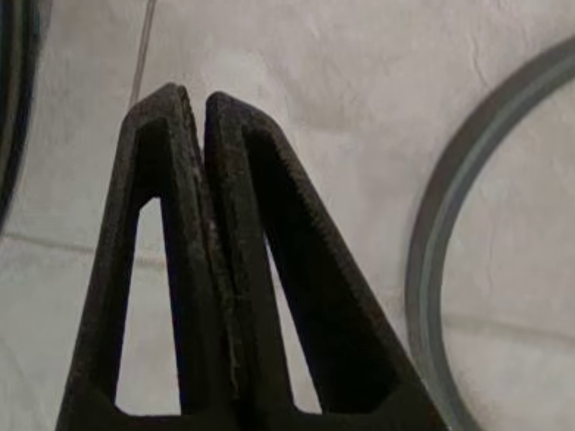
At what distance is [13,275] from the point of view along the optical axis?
43.2cm

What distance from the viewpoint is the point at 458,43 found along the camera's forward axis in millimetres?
425

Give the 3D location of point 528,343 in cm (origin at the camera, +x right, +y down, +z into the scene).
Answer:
(11.0, 5.9, 46.9)

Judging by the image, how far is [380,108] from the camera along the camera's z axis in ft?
1.407

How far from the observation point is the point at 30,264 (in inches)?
17.02

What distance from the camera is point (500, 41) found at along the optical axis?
426 millimetres

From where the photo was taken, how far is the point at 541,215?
17.77 inches

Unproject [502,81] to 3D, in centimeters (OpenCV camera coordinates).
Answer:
(9.2, -6.0, 43.1)

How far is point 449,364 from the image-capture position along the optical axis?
0.467 meters

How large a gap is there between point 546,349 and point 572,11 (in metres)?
0.158

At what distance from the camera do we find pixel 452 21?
0.422 m

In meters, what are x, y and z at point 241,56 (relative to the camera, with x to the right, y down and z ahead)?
(-0.022, -0.071, 0.416)

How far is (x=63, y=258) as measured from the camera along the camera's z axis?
0.435 metres
